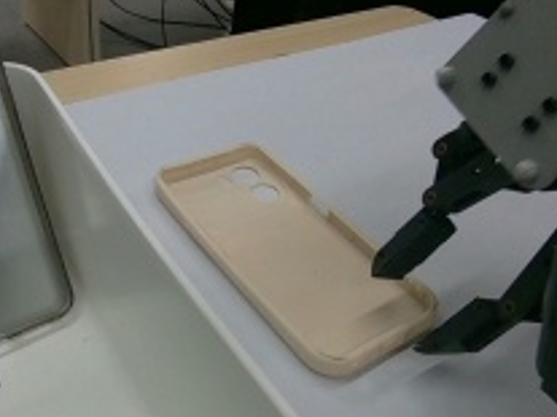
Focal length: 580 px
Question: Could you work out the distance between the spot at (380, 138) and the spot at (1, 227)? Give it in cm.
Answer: 28.6cm

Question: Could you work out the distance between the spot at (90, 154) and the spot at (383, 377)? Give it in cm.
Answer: 16.3cm

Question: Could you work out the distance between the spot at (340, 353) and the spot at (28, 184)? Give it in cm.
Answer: 16.2cm

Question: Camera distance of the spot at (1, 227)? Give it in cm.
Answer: 24.1cm

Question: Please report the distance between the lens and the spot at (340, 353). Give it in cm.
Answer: 27.4cm

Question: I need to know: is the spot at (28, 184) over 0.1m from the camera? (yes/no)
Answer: yes

